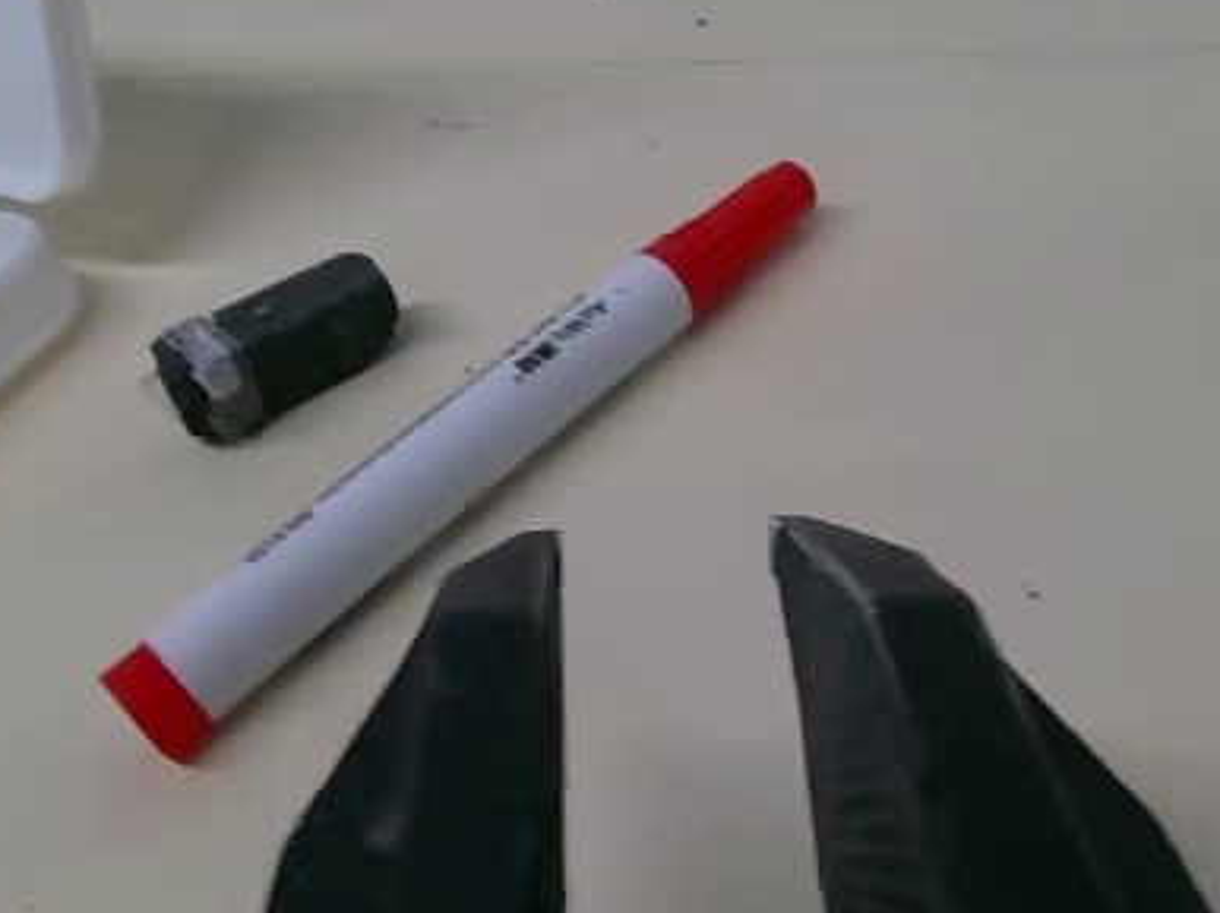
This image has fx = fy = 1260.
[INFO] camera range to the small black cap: 8 inches
